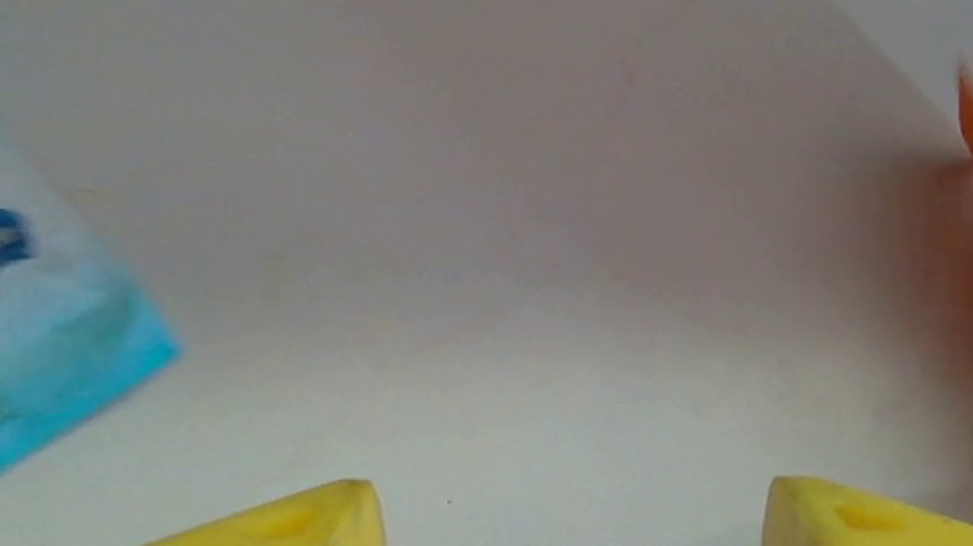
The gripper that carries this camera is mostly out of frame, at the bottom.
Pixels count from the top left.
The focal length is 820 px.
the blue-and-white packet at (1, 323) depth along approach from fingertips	3.5 inches
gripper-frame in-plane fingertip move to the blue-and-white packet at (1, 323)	Left by 5.3 inches, then down by 1.3 inches
